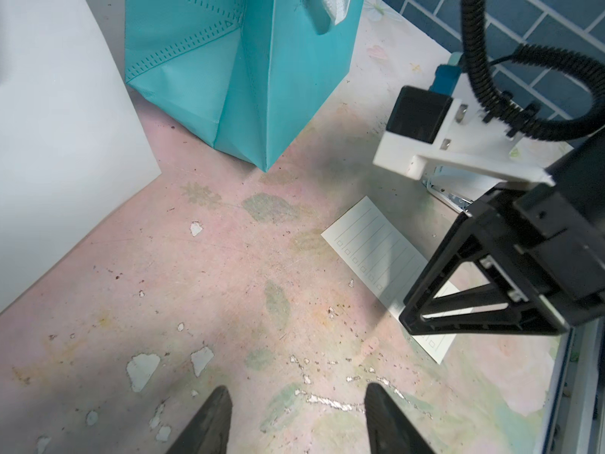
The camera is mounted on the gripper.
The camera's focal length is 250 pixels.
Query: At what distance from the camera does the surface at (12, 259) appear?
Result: I'd say 138 mm.
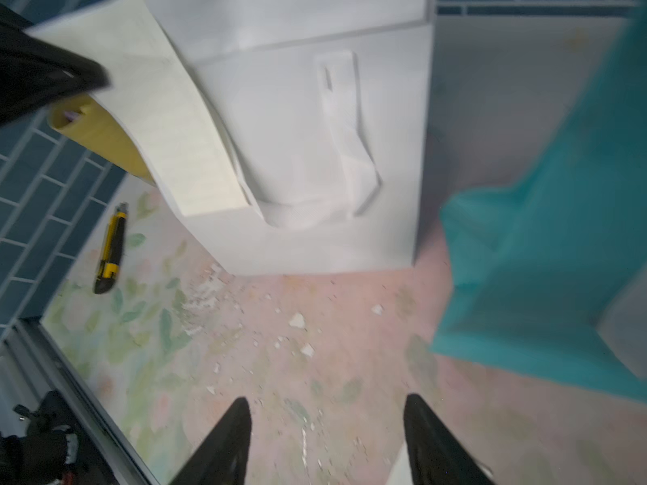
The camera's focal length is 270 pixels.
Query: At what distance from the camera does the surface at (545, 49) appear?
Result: I'd say 352 mm.
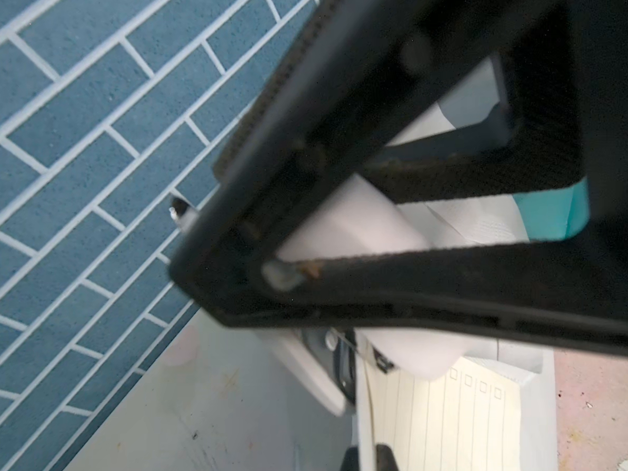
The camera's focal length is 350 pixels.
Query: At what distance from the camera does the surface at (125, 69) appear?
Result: I'd say 363 mm.
